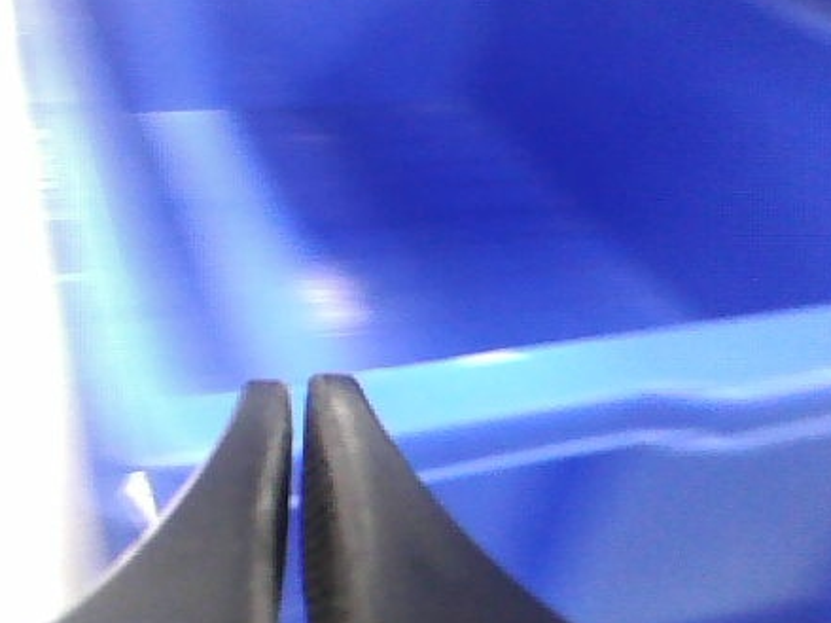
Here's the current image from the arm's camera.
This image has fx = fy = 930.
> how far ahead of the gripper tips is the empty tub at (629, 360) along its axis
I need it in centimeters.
~6.3 centimeters.
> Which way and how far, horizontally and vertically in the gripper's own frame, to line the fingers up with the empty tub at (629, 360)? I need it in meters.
0.067 meters right, 0.027 meters down.
